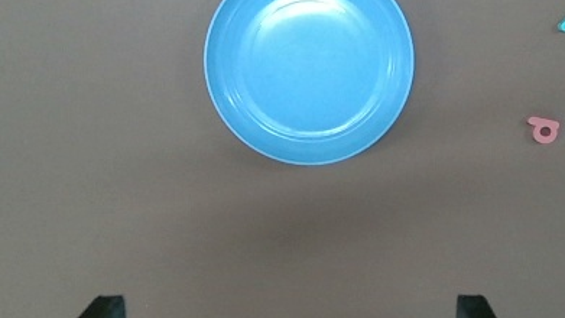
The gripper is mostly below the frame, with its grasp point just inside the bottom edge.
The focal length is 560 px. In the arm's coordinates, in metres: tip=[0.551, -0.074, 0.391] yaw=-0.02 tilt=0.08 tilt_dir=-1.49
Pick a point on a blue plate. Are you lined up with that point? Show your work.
Blue plate: pixel (309, 45)
Spot straight below the gripper: (314, 91)
Gap right in the picture ≈ -0.003 m
Gap up in the picture ≈ 0.045 m
Picture right, in the arm's axes = (cos(yaw), sin(yaw)) = (cos(-0.02), sin(-0.02)) = (1.000, -0.020)
Picture up, in the arm's axes = (-sin(yaw), cos(yaw)) = (0.020, 1.000)
Move = gap right × picture right + gap up × picture up = -0.003 × (1.000, -0.020) + 0.045 × (0.020, 1.000) = (-0.002, 0.045) m
Goal = tip + move = (0.551, -0.074) + (-0.002, 0.045) = (0.549, -0.029) m
Distance to move = √((-0.002)² + 0.045²) = 0.045 m
Lined up (within 0.02 m)? 0.045 ≥ 0.02, so no
